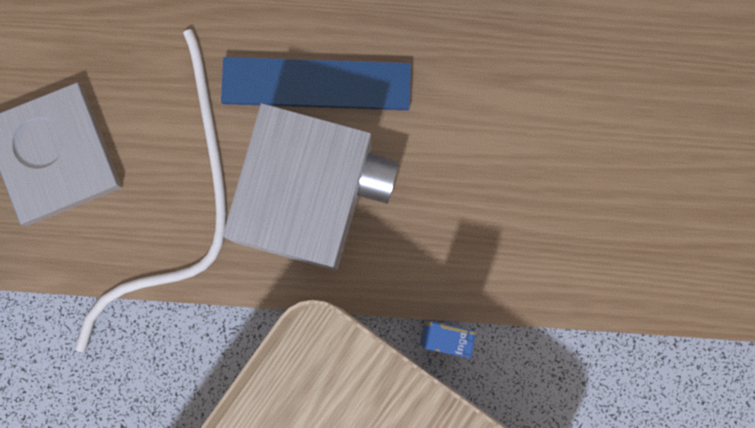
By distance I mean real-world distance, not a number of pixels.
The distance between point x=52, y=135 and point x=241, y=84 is 11.2 centimetres.
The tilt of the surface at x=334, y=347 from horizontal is 0°.
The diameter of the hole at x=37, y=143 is 2.9 centimetres.
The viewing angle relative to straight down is 5°.
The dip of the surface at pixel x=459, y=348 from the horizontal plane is 0°.
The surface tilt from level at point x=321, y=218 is 0°.
